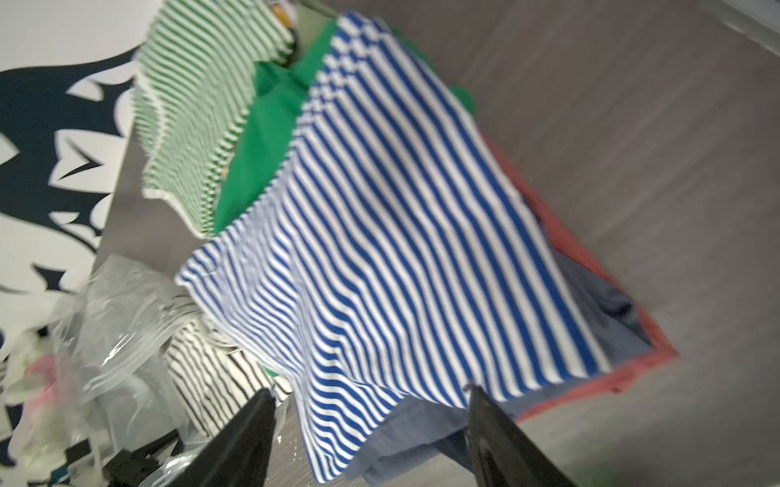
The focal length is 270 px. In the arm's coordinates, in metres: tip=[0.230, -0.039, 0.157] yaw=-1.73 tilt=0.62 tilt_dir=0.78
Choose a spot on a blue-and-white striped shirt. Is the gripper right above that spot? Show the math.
Blue-and-white striped shirt: pixel (401, 232)
Going straight down, the gripper lands at: (446, 327)
Offset right in the image ≈ -0.027 m
Offset up in the image ≈ 0.049 m
Image right, in the arm's axes = (cos(yaw), sin(yaw)) = (cos(-1.73), sin(-1.73)) = (-0.159, -0.987)
Image up, in the arm's axes = (-sin(yaw), cos(yaw)) = (0.987, -0.159)
Move = offset right × image right + offset up × image up = -0.027 × (-0.159, -0.987) + 0.049 × (0.987, -0.159) = (0.053, 0.019) m
Target = tip + move = (0.230, -0.039) + (0.053, 0.019) = (0.283, -0.020) m
Length of the move = √(0.053² + 0.019²) = 0.056 m
Lined up (within 0.02 m)? 0.056 ≥ 0.02, so no
